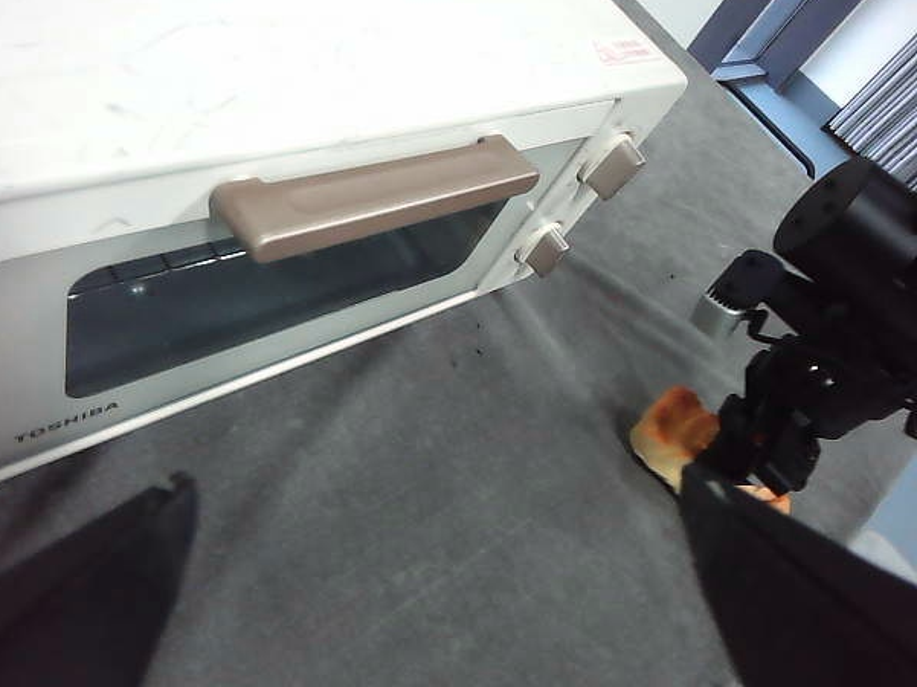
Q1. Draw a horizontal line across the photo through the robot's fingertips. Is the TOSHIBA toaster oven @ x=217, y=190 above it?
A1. Yes.

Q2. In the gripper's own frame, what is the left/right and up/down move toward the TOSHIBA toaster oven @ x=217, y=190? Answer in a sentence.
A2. In the gripper frame, pointing the fingers straight at the TOSHIBA toaster oven @ x=217, y=190 calls for a shift of 7.1 cm left and 3.3 cm up.

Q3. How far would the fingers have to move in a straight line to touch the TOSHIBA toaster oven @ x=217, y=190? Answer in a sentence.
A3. The fingertips are 13.8 cm from the TOSHIBA toaster oven @ x=217, y=190.

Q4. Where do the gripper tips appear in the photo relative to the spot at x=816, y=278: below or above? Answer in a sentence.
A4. In the photo, the gripper tips are below the spot at x=816, y=278.

